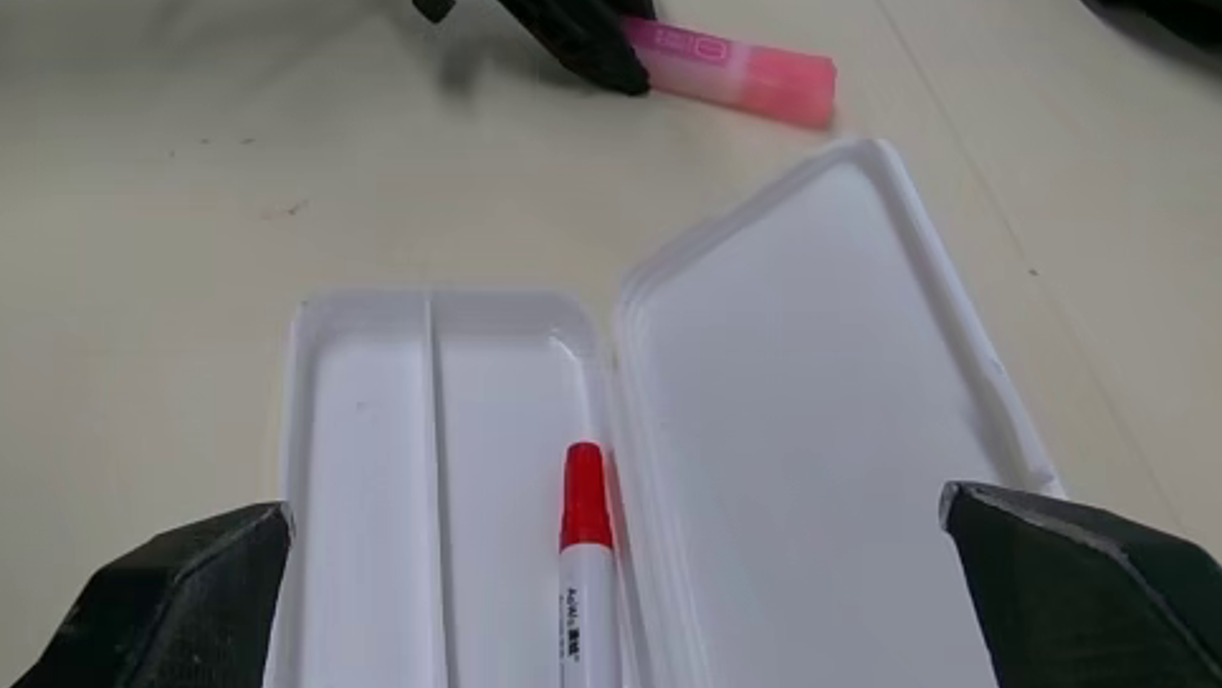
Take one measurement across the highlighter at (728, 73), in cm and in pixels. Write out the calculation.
True size ≈ 7.4 cm
Endpoints: (639, 55), (832, 95)
Apparent size = √((832 − 639)² + (95 − 55)²) = 197 px
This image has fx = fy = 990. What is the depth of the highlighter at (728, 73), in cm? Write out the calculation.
Distance from the camera = focal length × true size / apparent size = 990 × 7.4 / 197 = 37.2 cm
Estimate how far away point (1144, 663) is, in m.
0.07
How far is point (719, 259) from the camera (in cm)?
26.0
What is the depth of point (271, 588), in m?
0.10
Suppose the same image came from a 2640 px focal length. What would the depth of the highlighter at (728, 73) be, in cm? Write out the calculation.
Distance from the camera = focal length × true size / apparent size = 2640 × 7.4 / 197 = 99.2 cm
